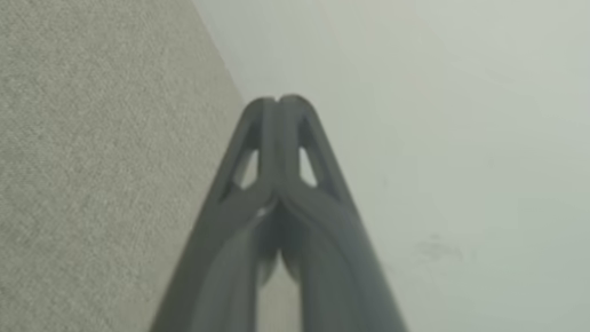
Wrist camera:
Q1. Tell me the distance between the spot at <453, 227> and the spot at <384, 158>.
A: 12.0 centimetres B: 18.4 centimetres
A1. B

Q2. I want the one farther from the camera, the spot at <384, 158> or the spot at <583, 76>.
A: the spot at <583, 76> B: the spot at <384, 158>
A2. B

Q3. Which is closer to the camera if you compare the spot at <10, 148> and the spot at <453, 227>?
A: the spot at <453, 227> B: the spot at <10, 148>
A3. B

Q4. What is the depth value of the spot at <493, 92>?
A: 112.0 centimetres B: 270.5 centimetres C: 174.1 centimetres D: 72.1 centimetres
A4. D

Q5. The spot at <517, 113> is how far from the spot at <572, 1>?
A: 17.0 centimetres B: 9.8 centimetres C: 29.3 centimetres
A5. A

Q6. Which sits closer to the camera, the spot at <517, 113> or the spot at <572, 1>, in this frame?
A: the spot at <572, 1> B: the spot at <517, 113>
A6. A

